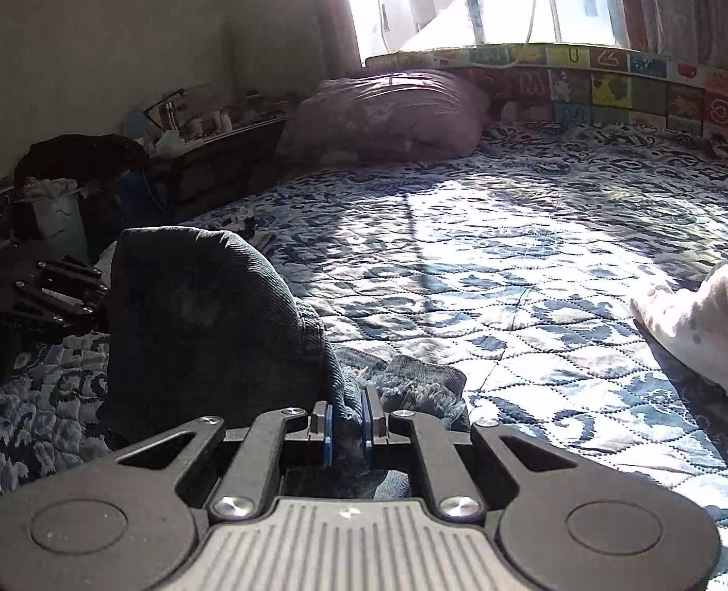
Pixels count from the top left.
Out of the spot at pixel <249, 6> and the spot at pixel <169, 136>, closest to the camera is the spot at pixel <169, 136>.
Of the two, the spot at pixel <98, 298> and the spot at pixel <100, 137>, the one nearest the camera is the spot at pixel <98, 298>.
The estimated depth of the spot at pixel <581, 55> from the camera is 1.115 metres.
Seen from the camera, the spot at pixel <362, 533> lies at a depth of 0.050 metres.
The camera sees the spot at pixel <630, 334> at a depth of 0.338 metres.
The straight-line distance between the spot at pixel <362, 533> and the spot at pixel <630, 334> is 0.406 metres.
